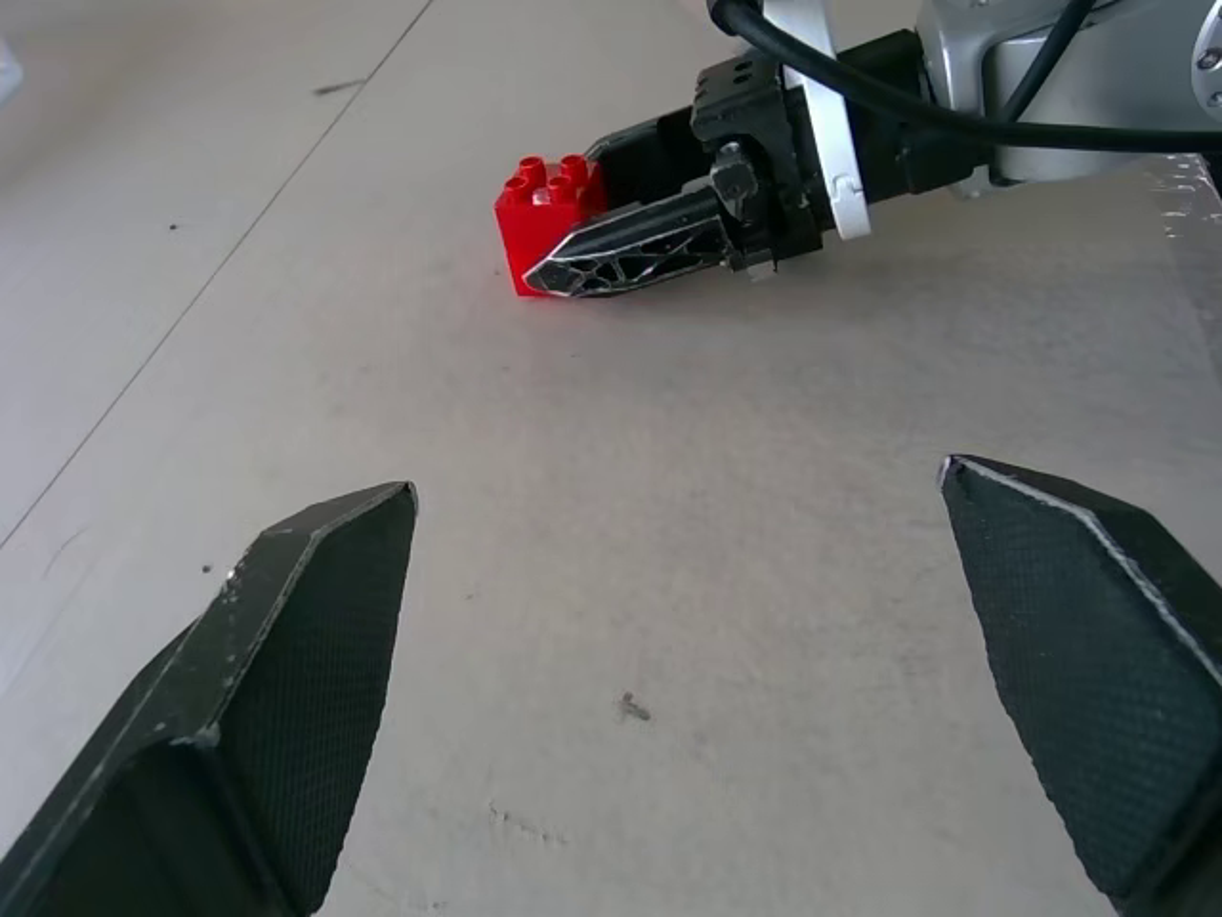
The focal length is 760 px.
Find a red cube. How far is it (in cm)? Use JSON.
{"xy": [545, 213], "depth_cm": 25.0}
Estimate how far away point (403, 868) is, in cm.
16.7
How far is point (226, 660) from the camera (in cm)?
6.2
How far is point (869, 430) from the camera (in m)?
0.224
